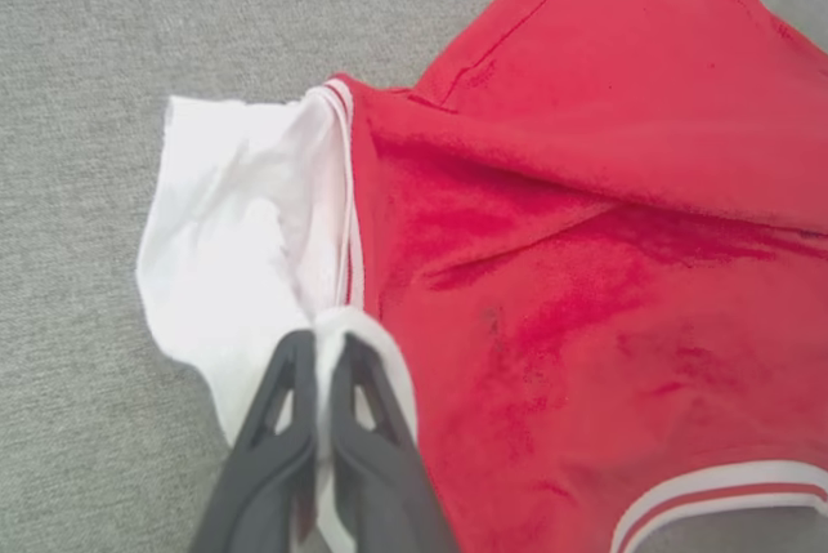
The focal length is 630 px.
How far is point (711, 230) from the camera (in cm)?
26.4
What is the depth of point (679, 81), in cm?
29.4
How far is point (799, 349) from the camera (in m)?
0.254
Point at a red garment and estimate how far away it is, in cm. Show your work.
Location: (647, 194)
Edge pixels: (456, 39), (821, 509)
Apparent size = √((821 − 456)² + (509 − 39)²) = 595 px
Physical size ≈ 23.4 cm
Depth = focal length × physical size / apparent size = 630 × 23.4 / 595 = 24.8 cm
